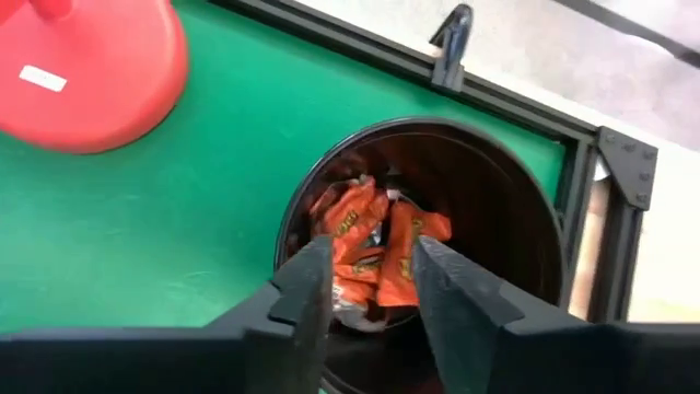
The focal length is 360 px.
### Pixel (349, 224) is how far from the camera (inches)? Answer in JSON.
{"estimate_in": 9.7}

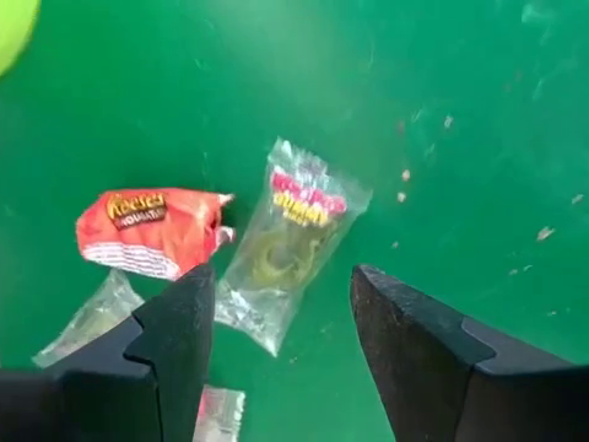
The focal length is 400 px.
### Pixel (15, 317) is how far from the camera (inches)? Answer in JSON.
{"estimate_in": 8.5}

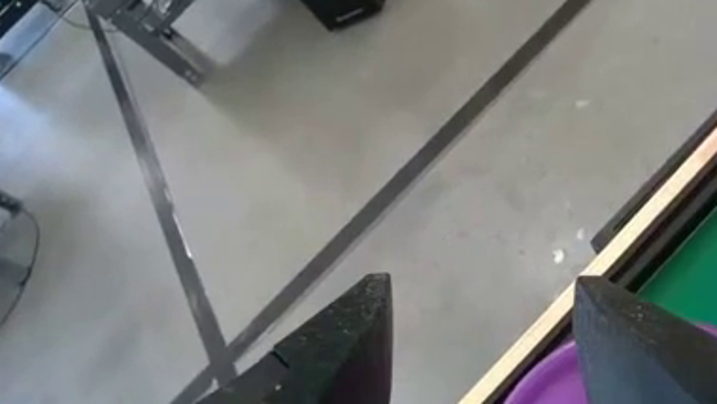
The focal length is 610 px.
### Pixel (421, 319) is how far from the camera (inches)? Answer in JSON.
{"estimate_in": 59.7}

